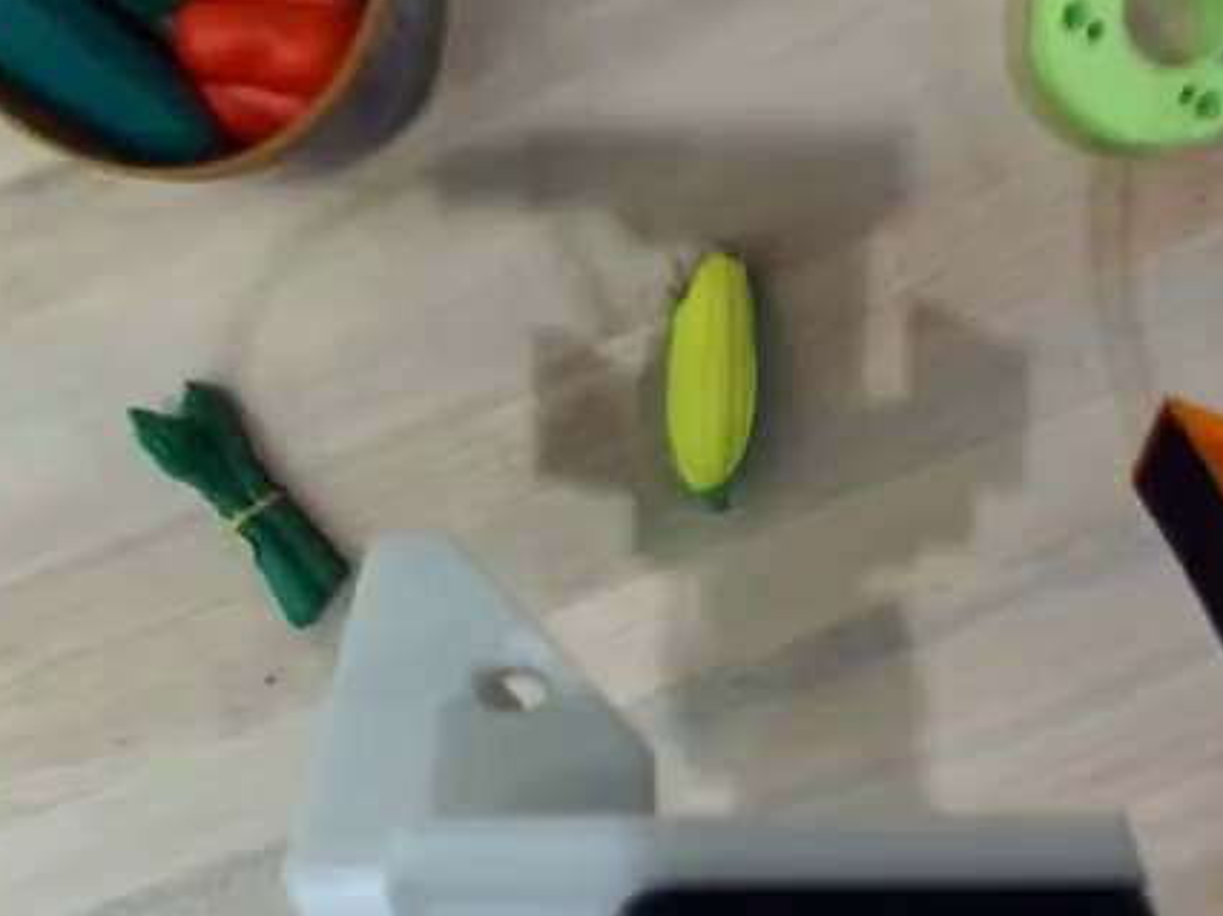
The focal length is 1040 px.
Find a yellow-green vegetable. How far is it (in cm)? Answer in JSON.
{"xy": [713, 371], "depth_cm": 37.3}
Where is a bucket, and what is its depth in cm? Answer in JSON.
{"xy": [167, 47], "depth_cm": 34.1}
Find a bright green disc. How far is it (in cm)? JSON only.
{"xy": [1164, 24], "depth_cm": 40.4}
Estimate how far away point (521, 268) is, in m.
0.407
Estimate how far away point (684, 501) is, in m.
0.410
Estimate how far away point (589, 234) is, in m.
0.407
